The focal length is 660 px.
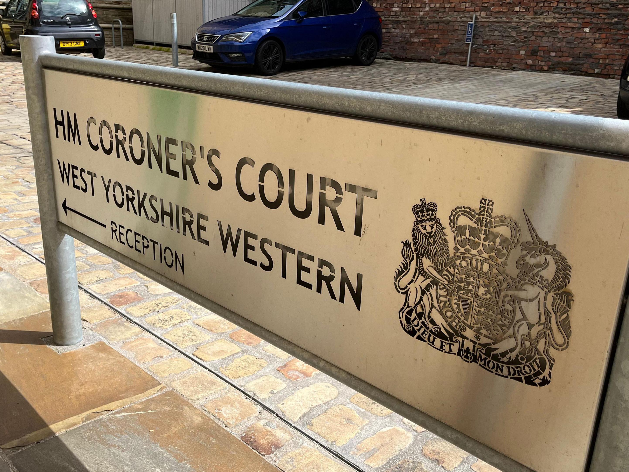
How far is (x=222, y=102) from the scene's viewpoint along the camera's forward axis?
1.81 meters

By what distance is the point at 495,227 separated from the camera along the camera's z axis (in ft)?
4.11

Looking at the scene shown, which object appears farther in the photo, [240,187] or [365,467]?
[365,467]

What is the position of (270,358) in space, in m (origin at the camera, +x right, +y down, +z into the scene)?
(-0.21, 0.57, 3.06)

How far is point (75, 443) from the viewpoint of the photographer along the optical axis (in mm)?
2373

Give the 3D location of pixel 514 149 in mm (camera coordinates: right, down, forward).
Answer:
(364, -157, 1201)

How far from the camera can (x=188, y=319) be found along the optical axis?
3.43 meters

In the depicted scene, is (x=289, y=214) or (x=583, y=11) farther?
(x=583, y=11)

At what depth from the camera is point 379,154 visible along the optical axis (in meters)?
1.43

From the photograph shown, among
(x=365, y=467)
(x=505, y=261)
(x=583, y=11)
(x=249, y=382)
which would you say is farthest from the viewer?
(x=583, y=11)

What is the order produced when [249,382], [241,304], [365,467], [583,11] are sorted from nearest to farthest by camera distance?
[241,304] < [365,467] < [249,382] < [583,11]

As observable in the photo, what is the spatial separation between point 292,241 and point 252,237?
17cm

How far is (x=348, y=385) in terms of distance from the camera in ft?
5.40

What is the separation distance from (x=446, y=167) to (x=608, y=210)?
32 cm

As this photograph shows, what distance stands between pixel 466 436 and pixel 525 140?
64 cm

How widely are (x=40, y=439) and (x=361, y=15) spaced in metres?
14.4

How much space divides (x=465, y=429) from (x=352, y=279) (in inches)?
16.5

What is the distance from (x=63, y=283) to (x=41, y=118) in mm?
743

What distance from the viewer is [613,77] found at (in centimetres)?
1486

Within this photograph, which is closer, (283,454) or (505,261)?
(505,261)

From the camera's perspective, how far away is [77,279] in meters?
3.81

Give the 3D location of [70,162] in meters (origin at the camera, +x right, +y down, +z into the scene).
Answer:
(-0.98, -0.30, 2.62)

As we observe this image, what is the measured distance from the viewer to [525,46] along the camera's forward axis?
52.4 ft
